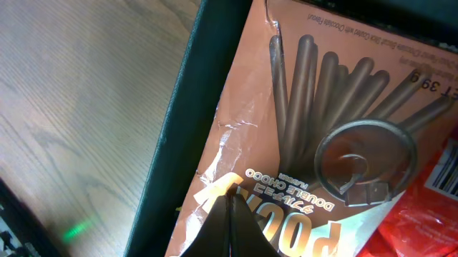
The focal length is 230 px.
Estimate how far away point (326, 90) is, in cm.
8.9
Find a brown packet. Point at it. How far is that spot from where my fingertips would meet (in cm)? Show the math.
Where the fingertips would meet: pixel (226, 212), depth: about 9.5 cm
Brown packet: pixel (330, 190), depth: about 9.4 cm
Ahead = object depth - fingertip depth = 9.4 - 9.5 = -0.1 cm
Right of the fingertips: about 4.2 cm
Down from the fingertips: about -0.9 cm
Total distance = sqrt(ahead^2 + right^2 + down^2) = sqrt((-0.1)^2 + 4.2^2 + (-0.9)^2) = 4.3 cm
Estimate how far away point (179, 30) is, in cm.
17.5
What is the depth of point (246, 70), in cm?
9.9
